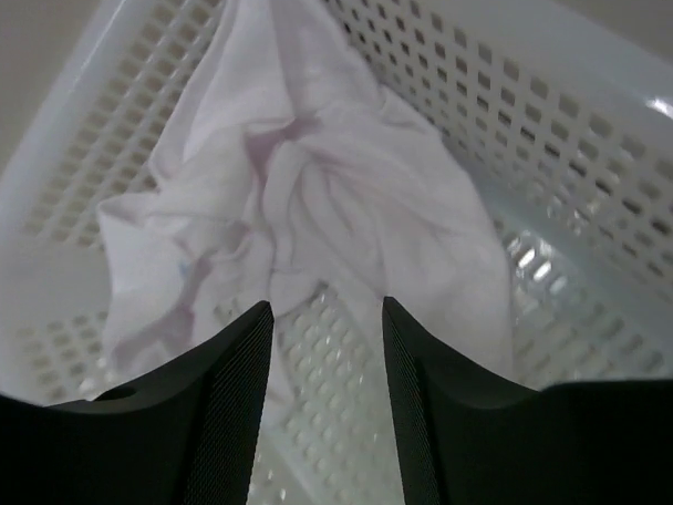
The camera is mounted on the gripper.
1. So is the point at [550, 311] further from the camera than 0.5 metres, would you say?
nope
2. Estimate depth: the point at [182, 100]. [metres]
0.237 metres
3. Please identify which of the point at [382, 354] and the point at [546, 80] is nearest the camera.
the point at [546, 80]
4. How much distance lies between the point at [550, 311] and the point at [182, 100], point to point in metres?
0.218 metres
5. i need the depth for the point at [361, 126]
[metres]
0.235 metres
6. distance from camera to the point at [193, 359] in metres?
0.097 metres
